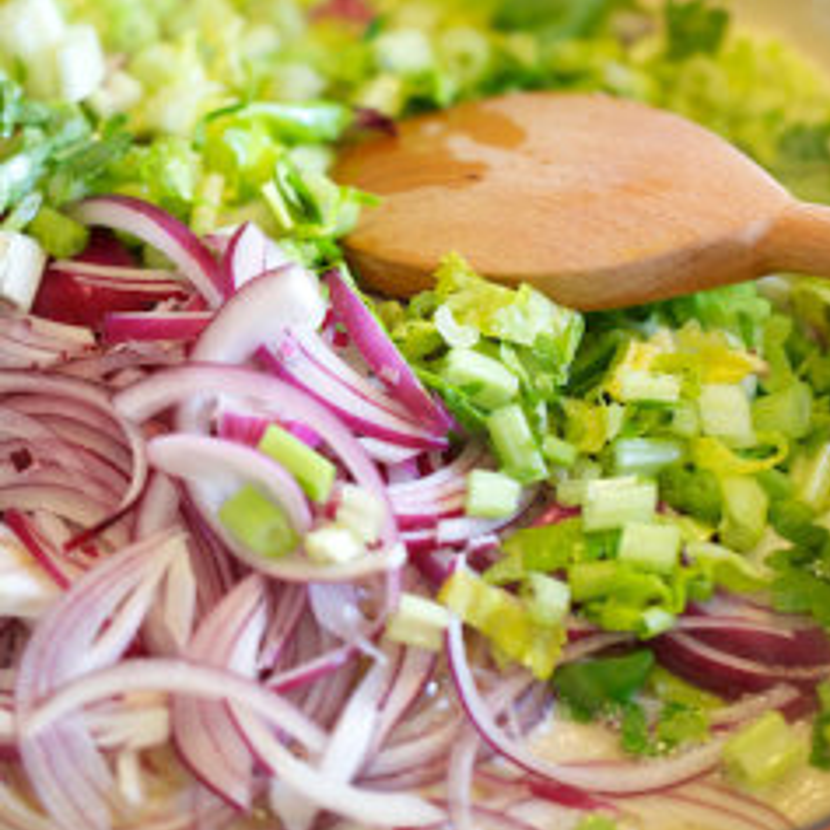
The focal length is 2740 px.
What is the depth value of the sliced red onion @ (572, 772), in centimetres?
That's 55.5 cm.
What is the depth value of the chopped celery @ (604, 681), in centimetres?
That's 56.0 cm.
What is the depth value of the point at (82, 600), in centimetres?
That's 54.7 cm.
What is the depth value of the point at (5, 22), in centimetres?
That's 63.5 cm.
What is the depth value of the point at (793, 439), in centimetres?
That's 60.7 cm.
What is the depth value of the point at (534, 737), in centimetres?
That's 56.3 cm.
